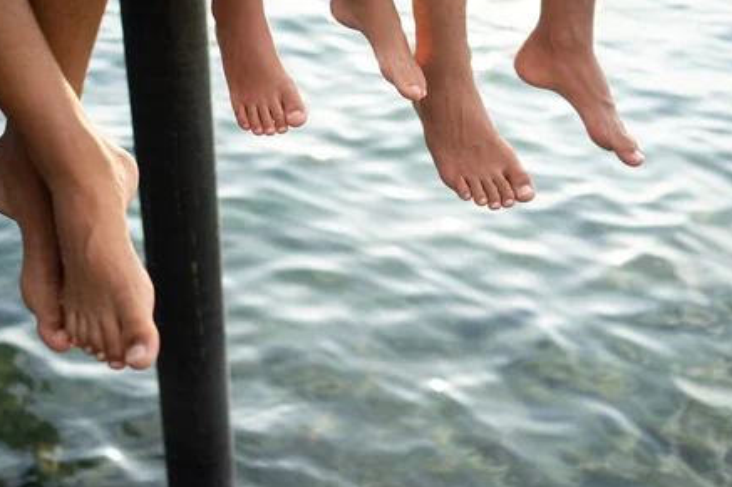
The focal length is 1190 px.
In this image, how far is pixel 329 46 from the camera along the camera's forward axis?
17.5 ft

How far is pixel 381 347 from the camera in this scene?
12.0 feet

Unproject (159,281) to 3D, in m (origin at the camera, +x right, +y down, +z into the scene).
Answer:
(-0.35, 0.07, 2.05)

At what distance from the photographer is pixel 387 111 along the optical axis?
4.87m

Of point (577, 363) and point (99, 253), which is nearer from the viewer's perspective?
point (99, 253)

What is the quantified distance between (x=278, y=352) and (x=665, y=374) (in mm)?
1185

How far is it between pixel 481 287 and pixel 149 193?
2.10 metres

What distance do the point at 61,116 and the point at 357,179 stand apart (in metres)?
3.13

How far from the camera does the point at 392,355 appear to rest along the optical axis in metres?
3.64

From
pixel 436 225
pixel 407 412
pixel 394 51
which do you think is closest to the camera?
pixel 394 51

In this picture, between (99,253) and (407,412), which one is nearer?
(99,253)

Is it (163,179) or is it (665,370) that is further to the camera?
(665,370)

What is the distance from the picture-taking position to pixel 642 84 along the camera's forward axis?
17.2ft

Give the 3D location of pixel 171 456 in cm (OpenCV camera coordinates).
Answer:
(-38, 42, 235)

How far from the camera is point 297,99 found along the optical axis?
194 cm

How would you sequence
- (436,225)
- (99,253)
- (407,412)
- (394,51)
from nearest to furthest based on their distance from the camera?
(99,253) < (394,51) < (407,412) < (436,225)

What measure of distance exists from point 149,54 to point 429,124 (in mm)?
458

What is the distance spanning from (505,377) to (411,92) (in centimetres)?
193

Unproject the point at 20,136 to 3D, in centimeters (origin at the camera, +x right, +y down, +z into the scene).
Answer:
(-38, -12, 131)

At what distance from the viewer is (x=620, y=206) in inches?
172

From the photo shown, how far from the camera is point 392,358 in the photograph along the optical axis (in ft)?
11.9

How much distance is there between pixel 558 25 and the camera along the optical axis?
1.95m

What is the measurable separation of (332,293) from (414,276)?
0.94ft
